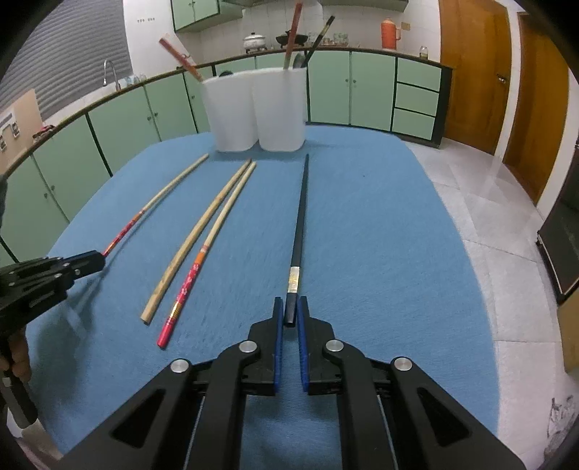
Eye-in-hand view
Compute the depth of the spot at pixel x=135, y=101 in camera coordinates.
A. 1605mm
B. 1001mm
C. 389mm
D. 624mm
B
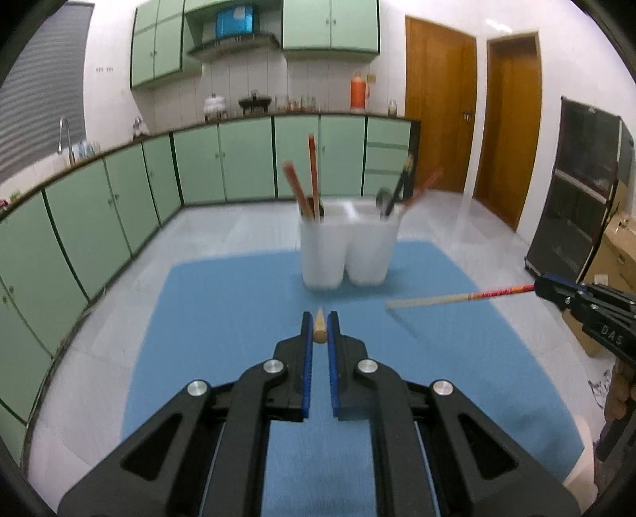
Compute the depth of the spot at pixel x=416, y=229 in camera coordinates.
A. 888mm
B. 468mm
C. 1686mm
C
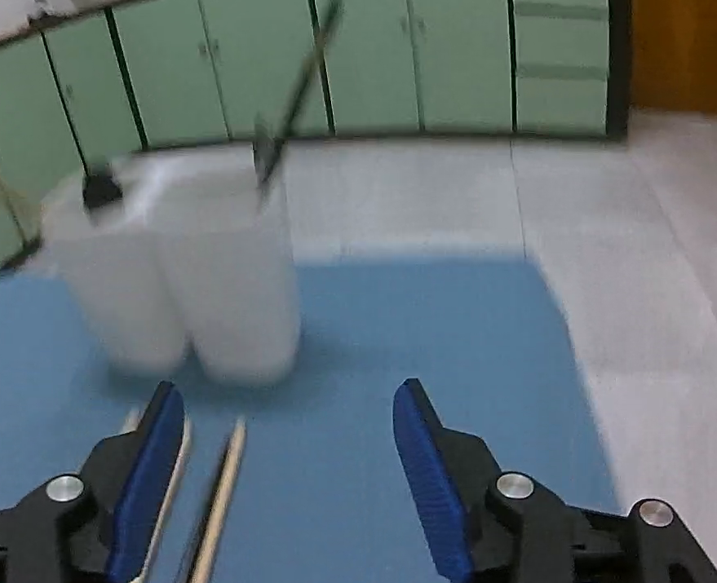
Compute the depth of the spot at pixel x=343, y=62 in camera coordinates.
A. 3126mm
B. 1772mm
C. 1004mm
B
